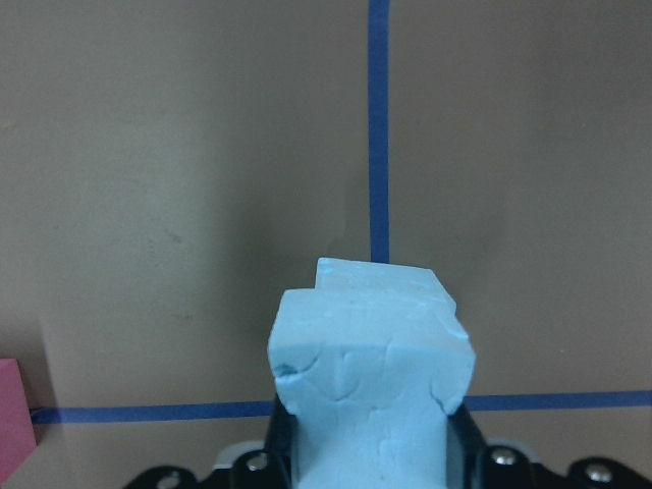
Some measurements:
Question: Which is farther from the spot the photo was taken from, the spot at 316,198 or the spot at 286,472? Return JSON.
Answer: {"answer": "spot at 316,198"}

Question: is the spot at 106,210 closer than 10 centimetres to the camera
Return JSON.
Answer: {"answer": false}

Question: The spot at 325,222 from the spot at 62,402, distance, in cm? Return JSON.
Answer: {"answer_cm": 18.9}

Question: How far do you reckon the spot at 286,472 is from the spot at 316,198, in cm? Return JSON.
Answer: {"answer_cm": 15.7}

